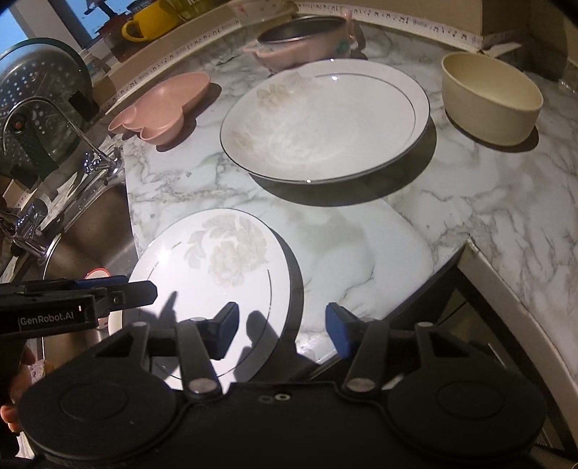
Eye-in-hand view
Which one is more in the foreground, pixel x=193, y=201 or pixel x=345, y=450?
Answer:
Pixel x=345, y=450.
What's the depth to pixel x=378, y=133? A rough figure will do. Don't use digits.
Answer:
Two hundred eighteen millimetres.
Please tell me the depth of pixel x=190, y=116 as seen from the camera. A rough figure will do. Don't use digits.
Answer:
Three hundred sixty-seven millimetres.
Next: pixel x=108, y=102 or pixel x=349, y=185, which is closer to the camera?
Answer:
Pixel x=349, y=185.
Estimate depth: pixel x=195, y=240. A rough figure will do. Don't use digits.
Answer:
Two hundred twenty-five millimetres.
